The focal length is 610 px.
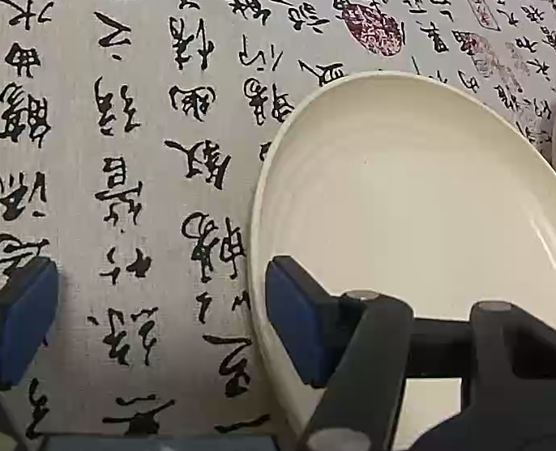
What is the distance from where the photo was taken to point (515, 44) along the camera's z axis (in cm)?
40.2

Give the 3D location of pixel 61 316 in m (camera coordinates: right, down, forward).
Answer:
(-0.063, 0.028, 0.170)

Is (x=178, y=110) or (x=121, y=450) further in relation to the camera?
(x=178, y=110)

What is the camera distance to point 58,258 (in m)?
0.177

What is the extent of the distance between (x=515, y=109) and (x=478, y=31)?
0.213 feet

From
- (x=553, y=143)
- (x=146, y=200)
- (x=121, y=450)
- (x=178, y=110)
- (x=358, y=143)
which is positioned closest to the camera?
(x=121, y=450)

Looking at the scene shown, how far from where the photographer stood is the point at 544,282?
0.276 metres

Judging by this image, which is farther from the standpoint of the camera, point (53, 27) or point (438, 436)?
point (53, 27)

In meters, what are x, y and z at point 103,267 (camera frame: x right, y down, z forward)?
(-0.054, 0.014, 0.184)

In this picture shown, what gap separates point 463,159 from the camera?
0.930 ft

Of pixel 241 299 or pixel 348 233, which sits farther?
pixel 348 233

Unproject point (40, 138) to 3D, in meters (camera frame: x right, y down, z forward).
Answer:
(-0.079, -0.028, 0.191)

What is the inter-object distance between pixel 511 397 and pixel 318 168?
0.167m

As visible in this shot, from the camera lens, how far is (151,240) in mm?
196

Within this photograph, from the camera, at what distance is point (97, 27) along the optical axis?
222 millimetres

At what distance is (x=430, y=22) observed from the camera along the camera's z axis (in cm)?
35.1

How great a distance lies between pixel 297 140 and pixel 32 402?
0.417 ft

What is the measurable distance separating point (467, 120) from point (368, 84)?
0.206ft

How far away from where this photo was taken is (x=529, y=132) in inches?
13.70

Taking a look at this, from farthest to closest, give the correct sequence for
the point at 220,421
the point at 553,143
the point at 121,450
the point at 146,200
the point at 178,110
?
1. the point at 553,143
2. the point at 178,110
3. the point at 146,200
4. the point at 220,421
5. the point at 121,450

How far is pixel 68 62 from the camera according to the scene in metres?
0.210

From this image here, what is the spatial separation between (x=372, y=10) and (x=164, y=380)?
24.0 centimetres

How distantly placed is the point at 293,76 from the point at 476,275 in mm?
121
